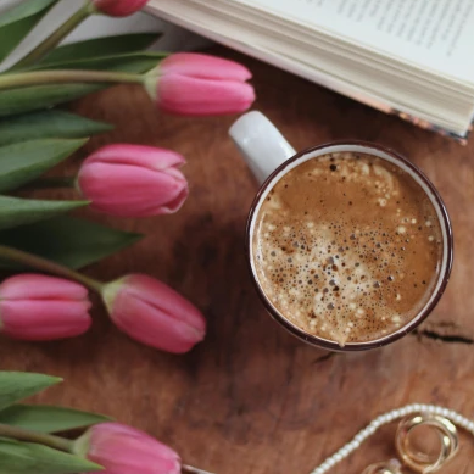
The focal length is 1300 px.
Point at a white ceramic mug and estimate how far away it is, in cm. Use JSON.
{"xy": [280, 162], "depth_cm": 54.6}
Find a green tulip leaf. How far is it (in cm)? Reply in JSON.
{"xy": [56, 244], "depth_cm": 58.0}
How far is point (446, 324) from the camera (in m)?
0.594
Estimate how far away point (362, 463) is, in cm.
59.7
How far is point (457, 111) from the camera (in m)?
0.590
